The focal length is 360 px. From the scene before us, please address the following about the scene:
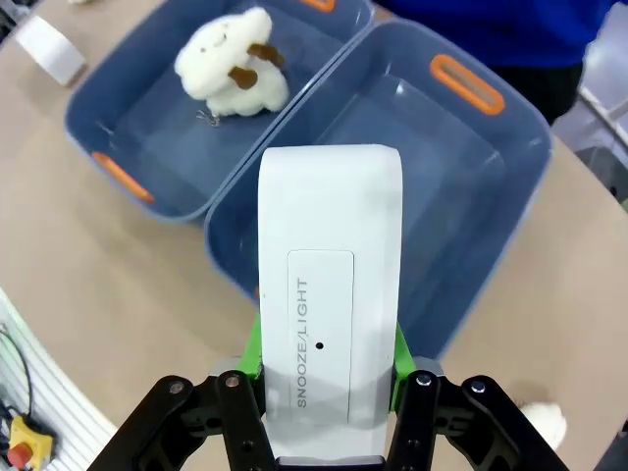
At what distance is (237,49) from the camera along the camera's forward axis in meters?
0.274

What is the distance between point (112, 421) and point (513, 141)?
1.727 feet

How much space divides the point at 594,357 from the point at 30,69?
2.956ft

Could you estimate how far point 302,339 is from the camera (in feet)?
0.367

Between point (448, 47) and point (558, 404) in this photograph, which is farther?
point (558, 404)

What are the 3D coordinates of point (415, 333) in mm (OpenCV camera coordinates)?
(90, 80, 302)

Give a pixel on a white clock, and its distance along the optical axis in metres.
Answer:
(328,264), 0.109 metres

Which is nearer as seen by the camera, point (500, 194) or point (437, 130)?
point (500, 194)

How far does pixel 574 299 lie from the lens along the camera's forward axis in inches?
13.32

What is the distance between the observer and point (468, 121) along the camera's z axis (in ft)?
1.126

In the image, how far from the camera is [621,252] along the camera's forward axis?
0.346 m

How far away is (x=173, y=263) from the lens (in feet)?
1.122

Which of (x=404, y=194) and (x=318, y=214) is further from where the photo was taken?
(x=404, y=194)

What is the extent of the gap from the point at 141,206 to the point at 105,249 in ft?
0.452

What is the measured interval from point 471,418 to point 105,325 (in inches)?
14.44

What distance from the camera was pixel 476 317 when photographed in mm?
337

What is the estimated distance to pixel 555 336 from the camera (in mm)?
333

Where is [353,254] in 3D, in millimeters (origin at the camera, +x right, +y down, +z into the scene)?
(12, 4, 108)
